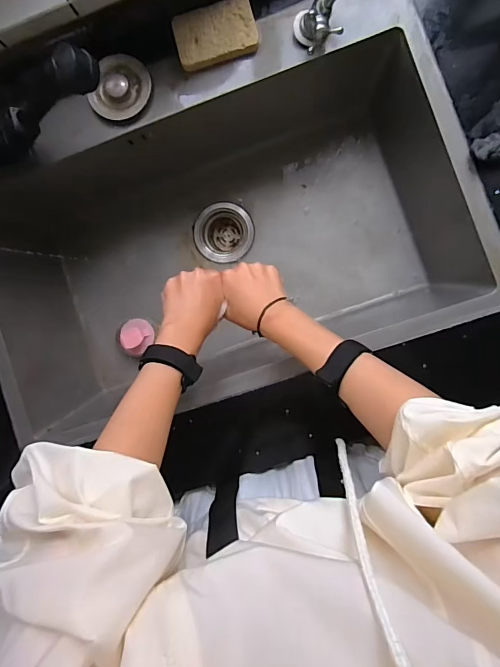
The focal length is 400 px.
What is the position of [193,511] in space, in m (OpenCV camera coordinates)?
(-0.070, 0.213, 0.525)

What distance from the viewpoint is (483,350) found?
1.662 feet

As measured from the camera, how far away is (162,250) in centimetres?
74.4

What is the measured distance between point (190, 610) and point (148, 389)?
179 millimetres

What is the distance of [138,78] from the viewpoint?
48.2 centimetres

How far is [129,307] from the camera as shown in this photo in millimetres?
753

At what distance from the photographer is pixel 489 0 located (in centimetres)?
44.7

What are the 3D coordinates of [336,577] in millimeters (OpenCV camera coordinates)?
(50, 139, 256)

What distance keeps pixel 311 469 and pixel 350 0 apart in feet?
1.923

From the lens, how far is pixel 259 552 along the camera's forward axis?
0.284 m

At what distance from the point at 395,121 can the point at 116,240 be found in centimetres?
52.2

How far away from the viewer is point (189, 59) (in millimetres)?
470

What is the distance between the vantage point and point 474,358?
505 millimetres

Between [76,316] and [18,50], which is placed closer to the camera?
[18,50]

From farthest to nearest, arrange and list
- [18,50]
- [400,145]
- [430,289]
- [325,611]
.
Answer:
[430,289] → [400,145] → [18,50] → [325,611]

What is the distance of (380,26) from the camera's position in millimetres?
463

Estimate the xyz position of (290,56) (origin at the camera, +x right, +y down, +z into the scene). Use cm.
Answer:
(5.3, -36.6, 48.5)

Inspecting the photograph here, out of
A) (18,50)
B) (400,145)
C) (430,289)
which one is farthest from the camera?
(430,289)

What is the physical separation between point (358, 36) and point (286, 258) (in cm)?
34.8

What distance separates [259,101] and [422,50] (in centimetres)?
26.6

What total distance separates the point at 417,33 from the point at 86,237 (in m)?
0.600

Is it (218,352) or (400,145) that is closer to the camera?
(400,145)

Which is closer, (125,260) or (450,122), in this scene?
(450,122)
